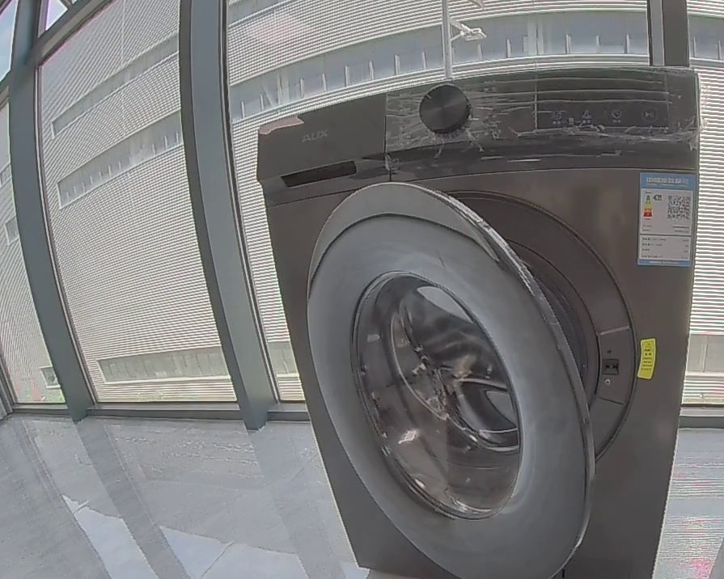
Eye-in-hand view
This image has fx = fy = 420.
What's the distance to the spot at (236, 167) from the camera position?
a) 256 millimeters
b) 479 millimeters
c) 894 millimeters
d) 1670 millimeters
d) 1670 millimeters
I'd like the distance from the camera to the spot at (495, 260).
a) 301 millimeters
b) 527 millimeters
a) 301 millimeters
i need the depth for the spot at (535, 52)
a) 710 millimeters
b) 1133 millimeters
b) 1133 millimeters
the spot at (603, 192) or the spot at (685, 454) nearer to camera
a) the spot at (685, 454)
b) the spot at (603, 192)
b) the spot at (603, 192)
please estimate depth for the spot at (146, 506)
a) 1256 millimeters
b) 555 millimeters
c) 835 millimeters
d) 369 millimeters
a) 1256 millimeters
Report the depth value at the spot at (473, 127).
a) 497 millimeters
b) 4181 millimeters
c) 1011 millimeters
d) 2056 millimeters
a) 497 millimeters
